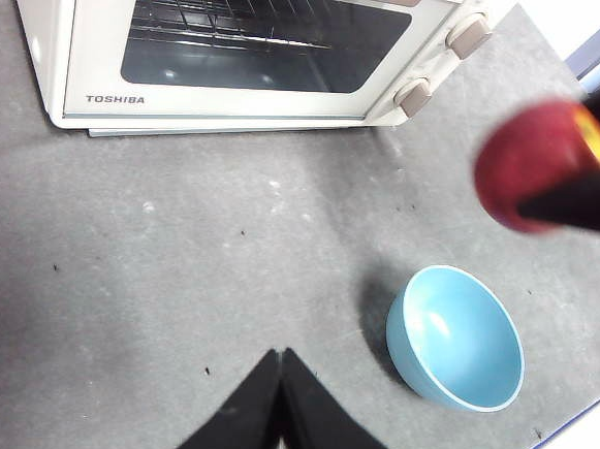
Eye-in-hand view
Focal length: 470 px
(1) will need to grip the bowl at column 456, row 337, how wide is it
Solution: About 11.9 cm
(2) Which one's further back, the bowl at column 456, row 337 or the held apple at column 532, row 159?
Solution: The bowl
